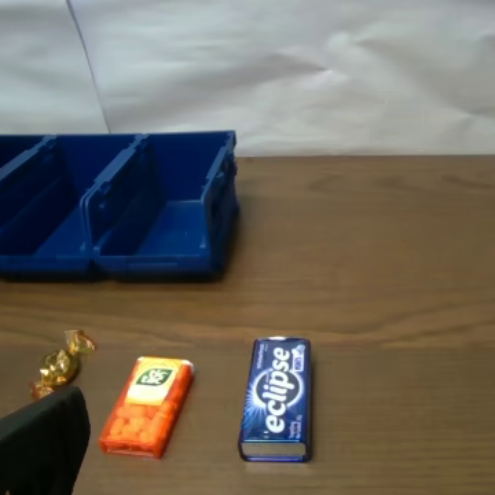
From the orange pack at pixel (139, 425), the spot where the gold candy at pixel (59, 369) is lies, in the camera's frame, 7 cm to the left, 2 cm up and 4 cm forward.
To line up with the blue pack at pixel (274, 435), the gripper should sidestep left.
